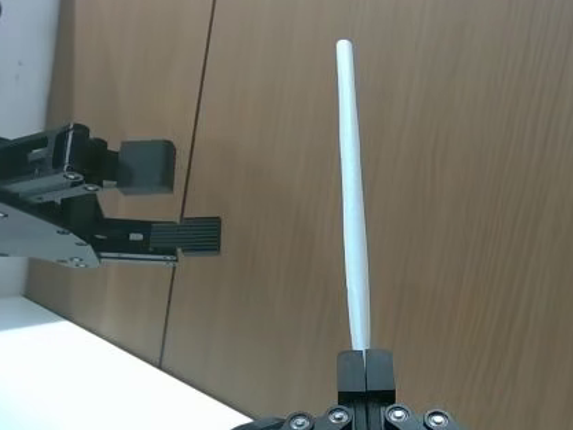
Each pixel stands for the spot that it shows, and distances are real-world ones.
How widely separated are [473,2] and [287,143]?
0.793 feet

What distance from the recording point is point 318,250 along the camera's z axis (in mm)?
588

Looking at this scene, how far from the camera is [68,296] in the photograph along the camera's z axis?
886mm

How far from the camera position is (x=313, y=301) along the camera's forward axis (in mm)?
589

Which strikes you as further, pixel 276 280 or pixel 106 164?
pixel 276 280

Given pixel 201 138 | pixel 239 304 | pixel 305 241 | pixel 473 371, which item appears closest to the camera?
pixel 473 371

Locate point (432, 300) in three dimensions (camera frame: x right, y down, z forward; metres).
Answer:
(0.139, 0.081, 0.504)

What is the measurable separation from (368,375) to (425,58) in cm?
43.7

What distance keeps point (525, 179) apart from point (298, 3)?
0.321 m

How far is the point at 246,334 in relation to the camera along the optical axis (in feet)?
2.133

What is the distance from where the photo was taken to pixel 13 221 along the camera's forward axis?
21.3 cm

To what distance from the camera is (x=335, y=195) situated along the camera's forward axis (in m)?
0.575

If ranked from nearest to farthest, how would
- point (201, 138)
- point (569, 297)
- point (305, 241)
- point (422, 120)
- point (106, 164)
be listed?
point (106, 164) → point (569, 297) → point (422, 120) → point (305, 241) → point (201, 138)

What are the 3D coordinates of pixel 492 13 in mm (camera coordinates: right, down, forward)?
(185, -181, 476)

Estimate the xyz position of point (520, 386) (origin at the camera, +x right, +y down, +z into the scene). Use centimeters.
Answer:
(20.4, 15.1, 45.2)

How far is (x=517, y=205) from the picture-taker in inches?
18.03

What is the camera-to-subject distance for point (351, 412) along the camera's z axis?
0.132 m

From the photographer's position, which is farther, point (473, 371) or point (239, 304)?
point (239, 304)

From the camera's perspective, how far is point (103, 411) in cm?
60.6

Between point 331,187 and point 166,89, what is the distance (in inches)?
11.80

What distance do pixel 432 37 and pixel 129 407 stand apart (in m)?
0.516

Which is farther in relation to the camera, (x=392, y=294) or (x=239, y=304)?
(x=239, y=304)

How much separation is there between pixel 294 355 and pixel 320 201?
0.576 feet
